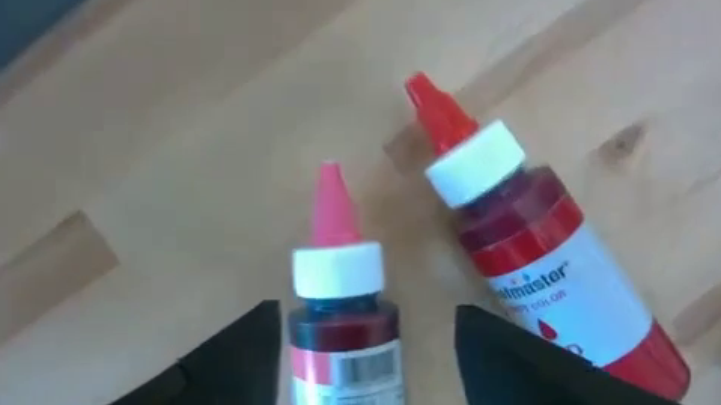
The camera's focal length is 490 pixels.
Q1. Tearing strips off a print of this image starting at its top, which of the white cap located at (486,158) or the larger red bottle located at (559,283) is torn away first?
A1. the white cap

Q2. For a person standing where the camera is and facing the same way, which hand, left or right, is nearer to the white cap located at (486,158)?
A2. right

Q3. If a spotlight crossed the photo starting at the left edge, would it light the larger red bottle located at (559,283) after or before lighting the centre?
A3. after

